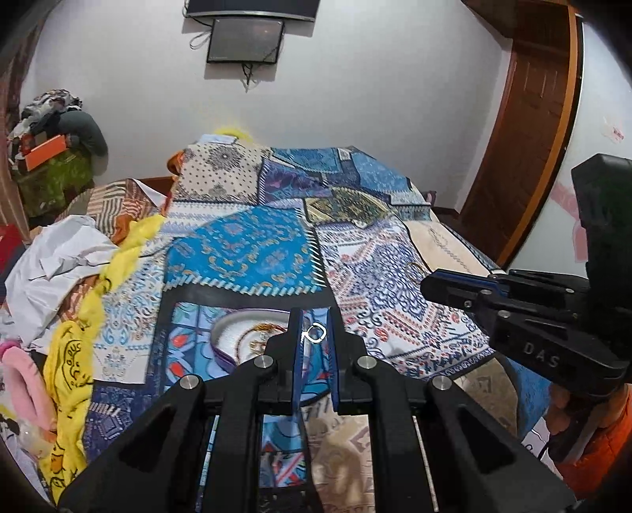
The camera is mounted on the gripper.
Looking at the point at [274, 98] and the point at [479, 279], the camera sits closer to the point at [479, 279].
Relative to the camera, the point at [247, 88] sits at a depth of 112.6 centimetres.
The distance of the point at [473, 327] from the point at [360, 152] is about 79.4 centimetres.
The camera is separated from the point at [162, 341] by 20.5 centimetres.
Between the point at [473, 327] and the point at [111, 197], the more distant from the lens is the point at [111, 197].
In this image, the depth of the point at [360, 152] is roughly 87.2 centimetres.
